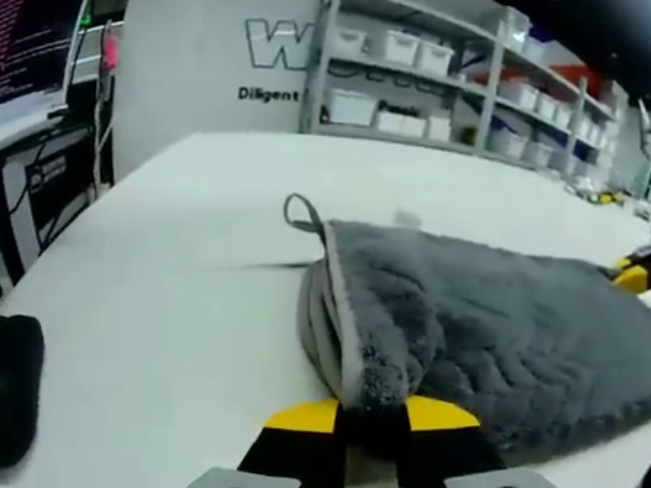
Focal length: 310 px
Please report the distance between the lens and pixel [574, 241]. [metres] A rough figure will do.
approx. 0.41 metres
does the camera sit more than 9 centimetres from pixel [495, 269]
yes
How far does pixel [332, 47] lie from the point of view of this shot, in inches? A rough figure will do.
approx. 84 inches
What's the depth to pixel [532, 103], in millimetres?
approx. 2541 millimetres
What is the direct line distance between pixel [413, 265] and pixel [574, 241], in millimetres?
approx. 428 millimetres
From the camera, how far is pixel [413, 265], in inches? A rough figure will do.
approx. 7 inches
